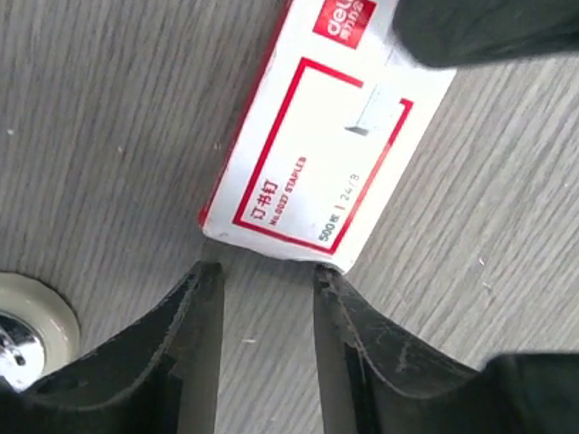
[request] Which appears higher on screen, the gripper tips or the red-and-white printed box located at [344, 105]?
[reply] The red-and-white printed box located at [344, 105].
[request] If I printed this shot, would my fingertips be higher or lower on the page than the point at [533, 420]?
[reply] Higher.
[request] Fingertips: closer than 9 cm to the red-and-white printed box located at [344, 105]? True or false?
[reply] True.
